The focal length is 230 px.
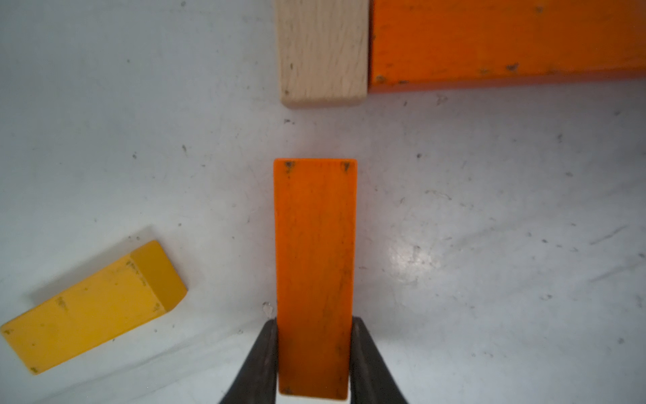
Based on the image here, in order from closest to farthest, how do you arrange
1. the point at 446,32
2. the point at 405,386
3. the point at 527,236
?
the point at 446,32, the point at 527,236, the point at 405,386

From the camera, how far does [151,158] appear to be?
95 millimetres

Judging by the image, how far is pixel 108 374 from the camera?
0.403 feet

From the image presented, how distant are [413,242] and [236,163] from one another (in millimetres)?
79

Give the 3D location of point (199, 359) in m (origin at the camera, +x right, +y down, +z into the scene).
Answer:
(-0.059, 0.076, 0.117)

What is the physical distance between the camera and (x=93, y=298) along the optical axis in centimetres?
9.7

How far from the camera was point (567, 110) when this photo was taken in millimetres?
77

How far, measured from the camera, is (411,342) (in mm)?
104

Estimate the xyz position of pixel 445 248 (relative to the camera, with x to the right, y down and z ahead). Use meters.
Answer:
(0.054, 0.018, 0.092)

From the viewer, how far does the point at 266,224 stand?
0.098 metres

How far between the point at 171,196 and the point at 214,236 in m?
0.024

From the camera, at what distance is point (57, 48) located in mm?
89

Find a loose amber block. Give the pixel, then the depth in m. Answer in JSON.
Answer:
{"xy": [94, 307], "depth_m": 0.098}

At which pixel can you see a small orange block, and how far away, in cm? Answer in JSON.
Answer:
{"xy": [315, 272], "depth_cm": 7.9}

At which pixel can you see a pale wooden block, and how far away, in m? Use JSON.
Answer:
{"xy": [322, 52], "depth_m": 0.070}

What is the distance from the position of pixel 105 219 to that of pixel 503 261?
17.2cm

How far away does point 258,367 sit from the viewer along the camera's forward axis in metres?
0.068

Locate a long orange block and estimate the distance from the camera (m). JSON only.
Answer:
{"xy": [506, 38], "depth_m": 0.066}

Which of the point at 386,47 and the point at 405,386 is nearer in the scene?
the point at 386,47

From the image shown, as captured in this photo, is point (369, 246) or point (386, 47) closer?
point (386, 47)
